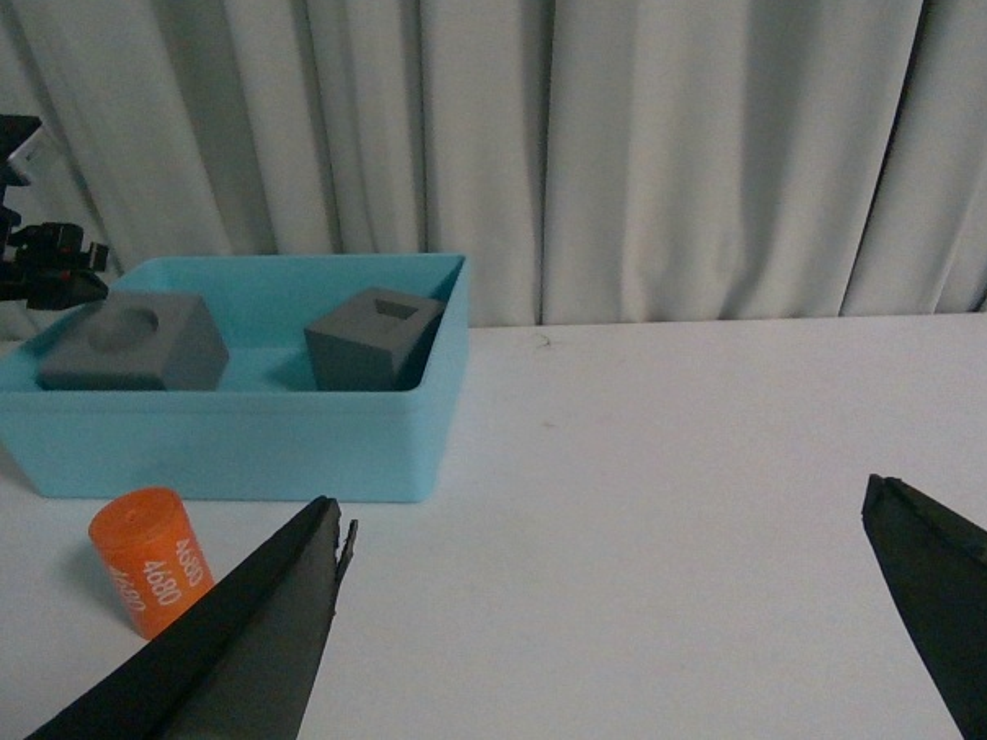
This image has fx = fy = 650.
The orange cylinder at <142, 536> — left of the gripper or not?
Yes.
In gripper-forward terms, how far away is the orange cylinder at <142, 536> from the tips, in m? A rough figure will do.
0.17
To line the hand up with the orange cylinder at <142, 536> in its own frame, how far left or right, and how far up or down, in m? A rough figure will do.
left by 0.21; down by 0.19
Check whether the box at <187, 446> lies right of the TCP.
No.
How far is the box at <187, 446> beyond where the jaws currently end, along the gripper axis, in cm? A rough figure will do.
28
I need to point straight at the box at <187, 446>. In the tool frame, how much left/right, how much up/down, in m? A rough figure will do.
left by 0.24; down by 0.21
